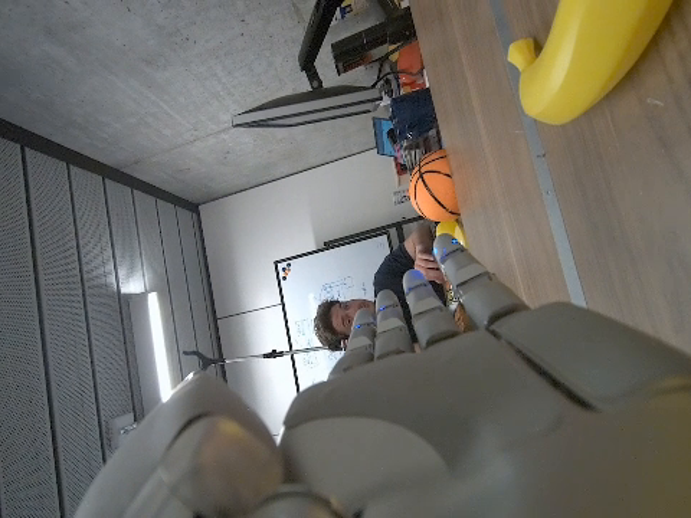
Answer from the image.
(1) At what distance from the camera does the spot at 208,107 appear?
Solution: 151 centimeters
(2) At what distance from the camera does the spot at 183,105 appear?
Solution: 145 centimeters
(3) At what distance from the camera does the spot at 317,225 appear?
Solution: 238 centimeters
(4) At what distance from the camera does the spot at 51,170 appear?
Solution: 140 centimeters
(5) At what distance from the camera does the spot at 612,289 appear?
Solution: 21 centimeters
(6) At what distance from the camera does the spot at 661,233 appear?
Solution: 16 centimeters
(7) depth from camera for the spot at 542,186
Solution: 26 centimeters
